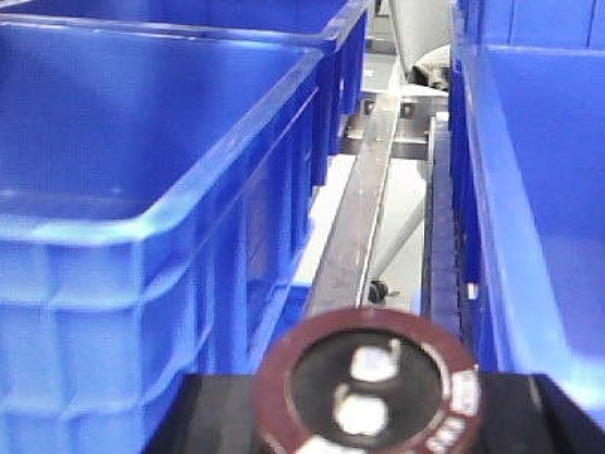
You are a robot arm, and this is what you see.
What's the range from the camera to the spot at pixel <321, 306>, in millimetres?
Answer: In camera coordinates, the spot at pixel <321, 306> has a depth of 509 mm.
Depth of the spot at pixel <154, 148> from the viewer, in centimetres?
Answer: The z-distance from the camera to the spot at pixel <154, 148> is 68.1 cm.
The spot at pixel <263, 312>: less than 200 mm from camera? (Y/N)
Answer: N
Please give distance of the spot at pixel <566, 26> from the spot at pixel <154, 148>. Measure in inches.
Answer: In the real scene, the spot at pixel <566, 26> and the spot at pixel <154, 148> are separated by 14.6 in, point to point.
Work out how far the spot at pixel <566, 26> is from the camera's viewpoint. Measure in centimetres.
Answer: From the viewpoint of this photo, the spot at pixel <566, 26> is 58.2 cm away.
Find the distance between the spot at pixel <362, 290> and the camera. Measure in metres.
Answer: The spot at pixel <362, 290> is at a depth of 0.529 m.
